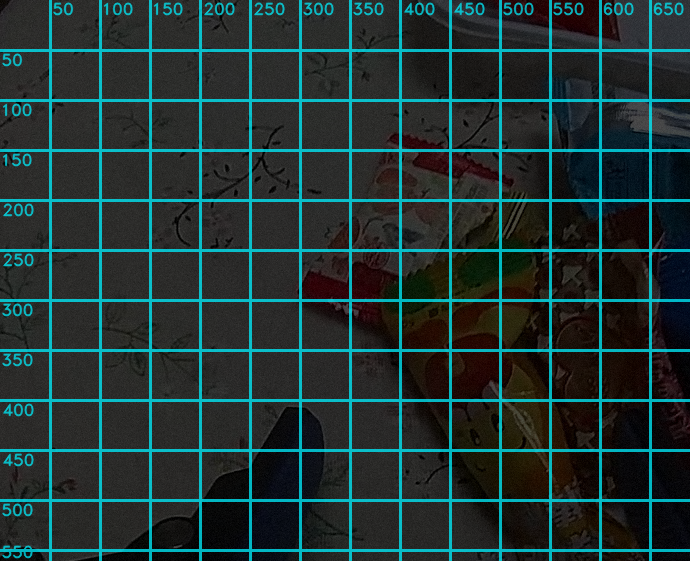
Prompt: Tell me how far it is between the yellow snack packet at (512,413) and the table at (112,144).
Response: Roughly 18.0cm.

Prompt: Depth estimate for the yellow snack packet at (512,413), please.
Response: Roughly 14.1cm.

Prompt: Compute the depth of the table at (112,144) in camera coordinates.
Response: Roughly 21.6cm.

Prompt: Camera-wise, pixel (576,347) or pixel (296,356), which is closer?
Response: Pixel (576,347).

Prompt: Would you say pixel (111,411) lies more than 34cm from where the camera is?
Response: No.

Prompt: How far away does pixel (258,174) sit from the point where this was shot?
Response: Roughly 20.8cm.

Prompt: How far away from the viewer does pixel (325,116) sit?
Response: Roughly 22.2cm.

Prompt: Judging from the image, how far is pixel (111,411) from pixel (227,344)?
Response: Roughly 4.4cm.

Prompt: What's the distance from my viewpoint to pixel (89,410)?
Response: Roughly 16.7cm.

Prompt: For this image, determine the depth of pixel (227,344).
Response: Roughly 17.8cm.

